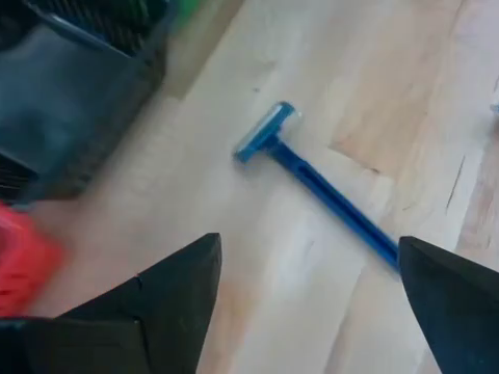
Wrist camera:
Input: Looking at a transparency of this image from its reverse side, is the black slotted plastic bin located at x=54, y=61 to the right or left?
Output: right
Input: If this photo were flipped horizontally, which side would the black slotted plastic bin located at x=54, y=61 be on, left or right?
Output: right
